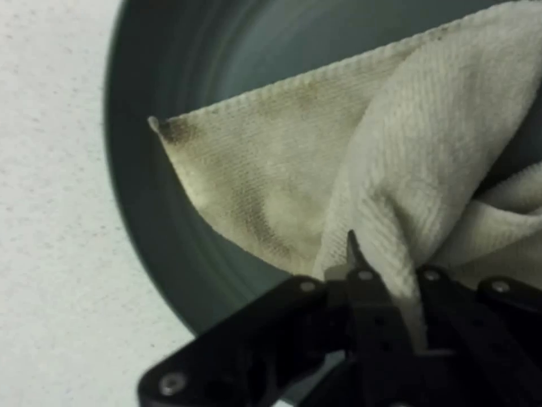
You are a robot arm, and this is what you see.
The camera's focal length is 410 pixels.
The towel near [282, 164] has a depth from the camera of 19.5 cm.
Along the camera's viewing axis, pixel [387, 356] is 8.4 cm out.
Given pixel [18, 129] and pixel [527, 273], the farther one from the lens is pixel [18, 129].
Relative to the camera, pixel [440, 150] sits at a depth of 14.1 cm.
